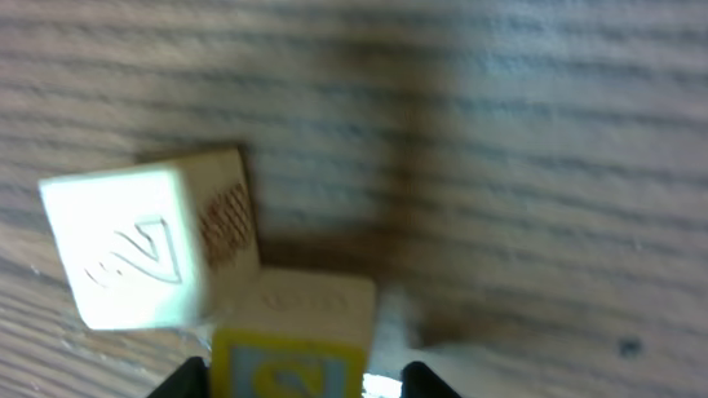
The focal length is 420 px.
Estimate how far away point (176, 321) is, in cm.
8.2
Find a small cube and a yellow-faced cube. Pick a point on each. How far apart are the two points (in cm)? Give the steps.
Small cube: at (153, 221), depth ≈ 7.6 cm
Yellow-faced cube: at (292, 337), depth ≈ 7.7 cm
Offset across the image ≈ 3.3 cm
Depth offset = 7.7 − 7.6 = 0.1 cm
Straight-line distance = √(offset across the image² + depth offset²) = √(3.3² + 0.1²) = 3.3 cm
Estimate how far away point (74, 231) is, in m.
0.079
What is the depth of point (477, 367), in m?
0.105
